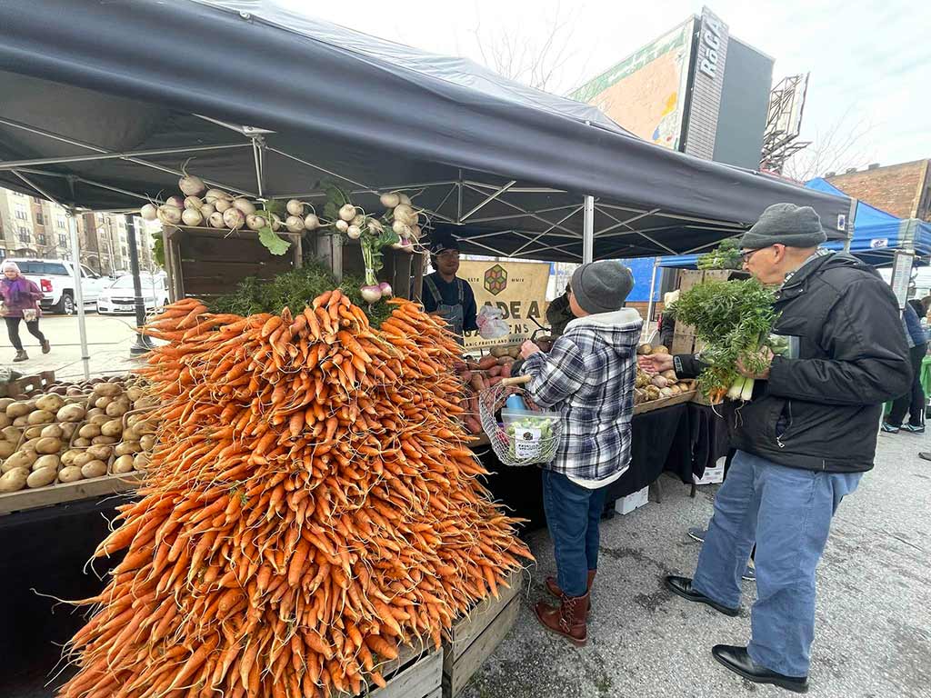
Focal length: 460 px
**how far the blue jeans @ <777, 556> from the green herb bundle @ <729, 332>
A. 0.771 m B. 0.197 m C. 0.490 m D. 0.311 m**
A

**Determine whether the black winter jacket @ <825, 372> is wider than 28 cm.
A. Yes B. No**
A

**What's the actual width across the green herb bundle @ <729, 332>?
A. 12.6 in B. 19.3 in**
A

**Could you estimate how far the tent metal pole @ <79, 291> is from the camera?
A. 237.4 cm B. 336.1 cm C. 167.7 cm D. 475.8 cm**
B

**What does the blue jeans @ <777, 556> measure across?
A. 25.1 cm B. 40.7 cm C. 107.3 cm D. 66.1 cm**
B

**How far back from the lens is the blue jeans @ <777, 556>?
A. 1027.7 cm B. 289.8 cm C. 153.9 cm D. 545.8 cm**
C

